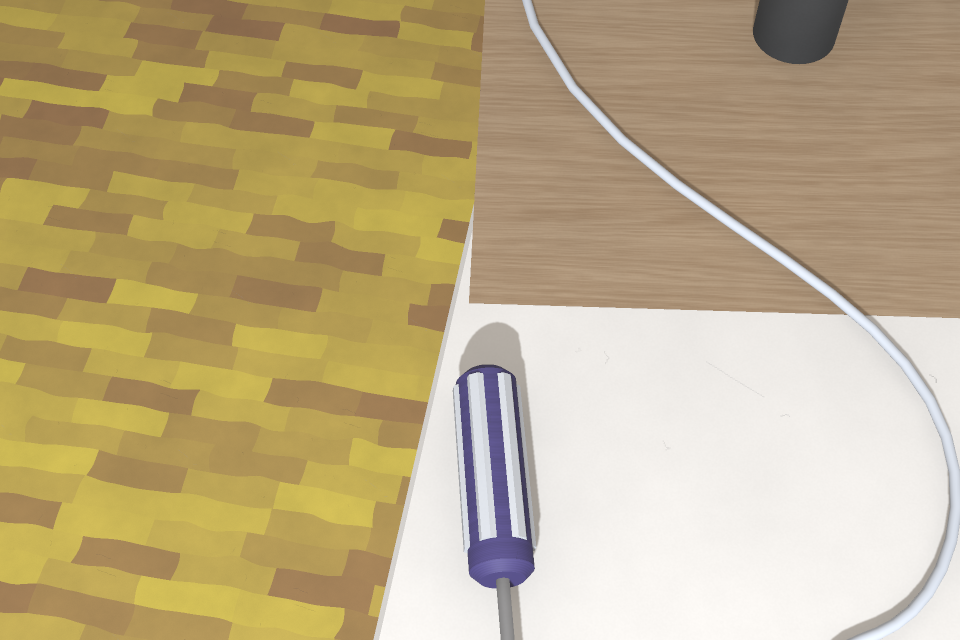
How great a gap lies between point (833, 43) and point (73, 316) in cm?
98.4

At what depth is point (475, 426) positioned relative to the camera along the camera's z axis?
1.345ft

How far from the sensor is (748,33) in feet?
1.74

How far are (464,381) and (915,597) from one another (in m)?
0.16

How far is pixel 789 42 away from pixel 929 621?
233 mm

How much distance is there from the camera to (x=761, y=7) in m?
0.51

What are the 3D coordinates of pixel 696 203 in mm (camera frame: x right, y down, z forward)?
(81, -44, 481)

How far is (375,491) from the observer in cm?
121.4

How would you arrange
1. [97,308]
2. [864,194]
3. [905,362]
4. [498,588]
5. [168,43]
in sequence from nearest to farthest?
[498,588] < [905,362] < [864,194] < [97,308] < [168,43]

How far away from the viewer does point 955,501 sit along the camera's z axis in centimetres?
41.4

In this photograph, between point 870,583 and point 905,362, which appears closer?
point 870,583

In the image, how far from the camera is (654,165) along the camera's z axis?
488mm

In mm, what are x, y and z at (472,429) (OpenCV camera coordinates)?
(-2, 35, 411)

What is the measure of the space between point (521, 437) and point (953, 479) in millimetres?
141

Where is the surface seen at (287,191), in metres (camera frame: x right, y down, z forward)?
(-0.210, -0.140, 1.405)

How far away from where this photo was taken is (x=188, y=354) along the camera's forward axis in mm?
1295

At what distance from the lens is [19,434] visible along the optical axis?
4.095 ft

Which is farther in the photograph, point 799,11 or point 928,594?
point 799,11

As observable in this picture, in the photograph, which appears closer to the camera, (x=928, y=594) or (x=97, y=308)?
(x=928, y=594)

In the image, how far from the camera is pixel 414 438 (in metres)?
1.24

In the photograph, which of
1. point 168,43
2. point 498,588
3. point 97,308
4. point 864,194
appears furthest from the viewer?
point 168,43

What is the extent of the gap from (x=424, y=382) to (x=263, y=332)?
176 millimetres

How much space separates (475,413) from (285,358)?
35.46 inches
